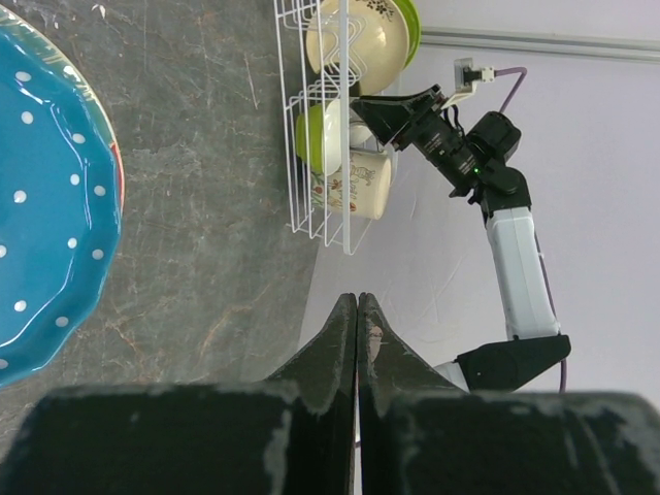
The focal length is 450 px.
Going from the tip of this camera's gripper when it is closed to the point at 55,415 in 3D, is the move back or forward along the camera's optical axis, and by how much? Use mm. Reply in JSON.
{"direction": "back", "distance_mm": 116}

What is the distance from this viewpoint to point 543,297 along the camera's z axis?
1.808ft

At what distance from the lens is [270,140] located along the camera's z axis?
61.5cm

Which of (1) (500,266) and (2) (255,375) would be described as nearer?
(1) (500,266)

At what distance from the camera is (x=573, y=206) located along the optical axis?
2.607 ft

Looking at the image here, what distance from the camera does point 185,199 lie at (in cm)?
46.4

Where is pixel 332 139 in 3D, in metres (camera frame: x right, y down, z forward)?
(0.004, -0.147, 0.611)

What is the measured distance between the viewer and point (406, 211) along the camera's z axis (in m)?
0.886

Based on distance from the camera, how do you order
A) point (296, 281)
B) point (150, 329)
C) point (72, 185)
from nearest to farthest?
point (72, 185) < point (150, 329) < point (296, 281)

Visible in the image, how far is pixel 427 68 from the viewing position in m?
0.917

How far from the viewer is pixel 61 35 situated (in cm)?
31.1

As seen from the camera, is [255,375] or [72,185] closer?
[72,185]

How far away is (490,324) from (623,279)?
0.805 feet

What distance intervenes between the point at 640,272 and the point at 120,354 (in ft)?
2.658

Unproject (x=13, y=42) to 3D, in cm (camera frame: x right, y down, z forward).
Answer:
(-17.2, -11.2, 25.5)

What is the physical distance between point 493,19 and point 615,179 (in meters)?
0.391

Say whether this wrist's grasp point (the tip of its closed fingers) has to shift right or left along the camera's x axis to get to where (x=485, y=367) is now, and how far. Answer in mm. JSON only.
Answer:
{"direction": "right", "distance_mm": 178}

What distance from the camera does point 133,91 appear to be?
376 millimetres

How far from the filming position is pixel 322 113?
23.62 inches

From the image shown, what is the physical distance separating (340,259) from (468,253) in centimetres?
25.3

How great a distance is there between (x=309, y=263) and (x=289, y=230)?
0.131 meters

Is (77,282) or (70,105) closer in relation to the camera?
(70,105)

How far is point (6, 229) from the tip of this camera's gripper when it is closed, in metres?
0.234

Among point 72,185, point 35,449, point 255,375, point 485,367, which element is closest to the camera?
point 35,449

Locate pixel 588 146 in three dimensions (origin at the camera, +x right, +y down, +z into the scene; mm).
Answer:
(487, -190, 801)

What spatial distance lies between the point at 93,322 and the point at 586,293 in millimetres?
762

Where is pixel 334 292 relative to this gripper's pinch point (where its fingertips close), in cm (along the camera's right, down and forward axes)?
(0.1, 7.1, 74.8)
